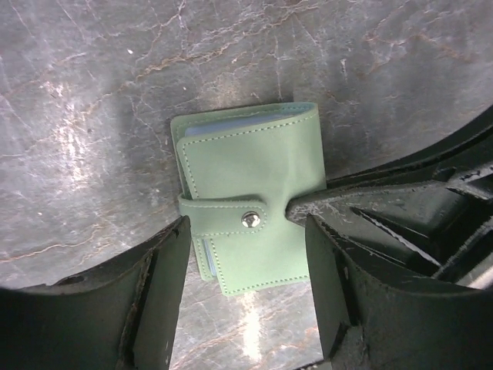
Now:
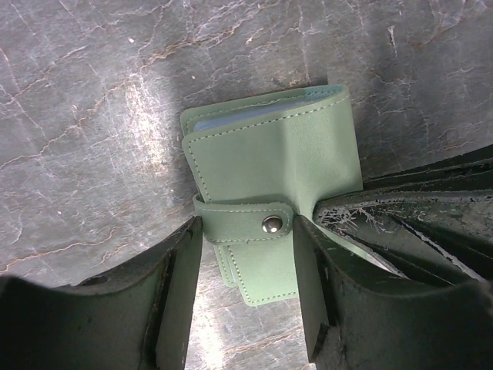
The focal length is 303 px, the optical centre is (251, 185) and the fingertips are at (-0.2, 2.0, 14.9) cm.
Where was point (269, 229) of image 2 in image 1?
[248, 223]
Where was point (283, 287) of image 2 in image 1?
[256, 278]
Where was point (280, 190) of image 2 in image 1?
[259, 189]
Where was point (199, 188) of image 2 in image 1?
[187, 187]
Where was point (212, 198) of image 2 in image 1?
[199, 195]
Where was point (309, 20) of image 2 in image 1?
[282, 48]
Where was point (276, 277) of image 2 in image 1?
[252, 268]
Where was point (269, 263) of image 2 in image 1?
[246, 255]
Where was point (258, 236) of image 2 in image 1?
[238, 229]
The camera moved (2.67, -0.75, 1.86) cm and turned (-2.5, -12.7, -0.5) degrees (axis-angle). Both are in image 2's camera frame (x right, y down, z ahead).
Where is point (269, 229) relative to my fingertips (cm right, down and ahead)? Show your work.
Same point in image 1: (248, 223)
Lens distortion: small
With the camera's turn undone = (248, 223) rotated by (2.5, 12.7, 0.5) degrees = (316, 211)
Shift in x = 316 - 269 = 47 px
Pixels from centre = 316 - 251 = 65 px
Depth = (focal length × move right - pixels from centre × move ahead) / shift = (303 × 2.67 - 65 × 1.86) / 47 = (809.01 - 120.9) / 47 = 688.11 / 47 = 14.6 cm
Right of the camera = (x - centre x) × depth / focal length = (269 - 251) × 14.6 / 303 = 0.9 cm
Down from the camera = (y - centre y) × depth / focal length = (229 - 185) × 14.6 / 303 = 2.1 cm
From the fingertips = (right, down, depth) - fingertips = (0.9, 2.1, 14.6) - (-0.2, 2.0, 14.9) = (1.1, 0.1, -0.3) cm
If I closed now, would that point be between the fingertips? yes
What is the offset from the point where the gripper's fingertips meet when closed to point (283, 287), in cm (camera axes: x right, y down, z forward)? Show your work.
Same point in image 1: (256, 278)
Lens distortion: small
With the camera's turn undone = (256, 278) rotated by (2.5, 12.7, 0.5) degrees = (323, 266)
Shift in x = 323 - 283 = 40 px
Pixels from centre = 323 - 251 = 72 px
Depth = (focal length × move right - pixels from centre × move ahead) / shift = (303 × 2.67 - 72 × 1.86) / 40 = (809.01 - 133.92) / 40 = 675.09 / 40 = 16.9 cm
Right of the camera = (x - centre x) × depth / focal length = (283 - 251) × 16.9 / 303 = 1.8 cm
Down from the camera = (y - centre y) × depth / focal length = (287 - 185) × 16.9 / 303 = 5.7 cm
From the fingertips = (right, down, depth) - fingertips = (1.8, 5.7, 16.9) - (-0.2, 2.0, 14.9) = (2.0, 3.7, 2.0) cm
If I closed now, would that point be between the fingertips? no
